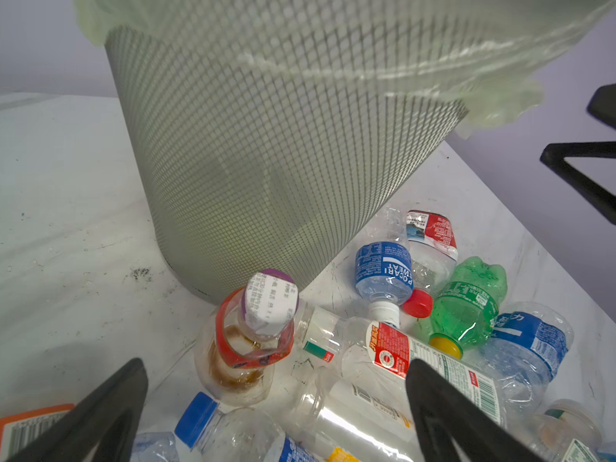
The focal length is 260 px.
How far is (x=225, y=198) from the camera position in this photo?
0.505 ft

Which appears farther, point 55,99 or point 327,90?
point 55,99

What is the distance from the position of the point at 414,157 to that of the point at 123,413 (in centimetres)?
15.5

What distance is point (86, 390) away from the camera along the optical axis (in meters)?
0.19

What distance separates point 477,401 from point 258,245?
225 mm

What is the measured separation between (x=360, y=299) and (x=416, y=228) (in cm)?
13.7

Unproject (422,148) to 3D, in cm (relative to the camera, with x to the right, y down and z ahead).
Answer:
(5.5, -3.8, 13.5)

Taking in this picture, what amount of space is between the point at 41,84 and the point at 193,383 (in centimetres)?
47.6

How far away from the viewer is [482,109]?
127 mm

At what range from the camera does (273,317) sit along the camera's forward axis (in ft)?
0.45

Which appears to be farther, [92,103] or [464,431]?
[92,103]

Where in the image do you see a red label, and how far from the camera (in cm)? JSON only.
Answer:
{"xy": [261, 360], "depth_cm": 17.0}

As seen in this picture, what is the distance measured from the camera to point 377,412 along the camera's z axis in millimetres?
221

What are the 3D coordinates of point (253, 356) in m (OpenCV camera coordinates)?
(-0.036, 0.074, 0.163)

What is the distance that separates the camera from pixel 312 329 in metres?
0.26

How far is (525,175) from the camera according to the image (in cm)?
63.7

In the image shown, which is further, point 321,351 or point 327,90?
point 321,351

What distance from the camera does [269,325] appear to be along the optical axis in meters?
0.14
